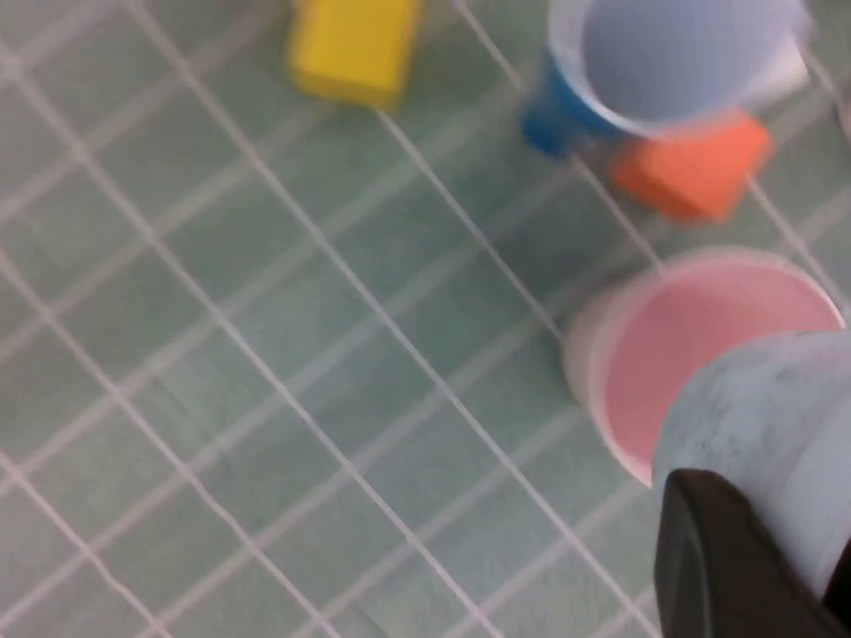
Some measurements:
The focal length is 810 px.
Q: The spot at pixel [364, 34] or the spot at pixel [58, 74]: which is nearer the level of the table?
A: It's the spot at pixel [58, 74].
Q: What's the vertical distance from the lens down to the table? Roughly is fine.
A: It's 32 cm up.
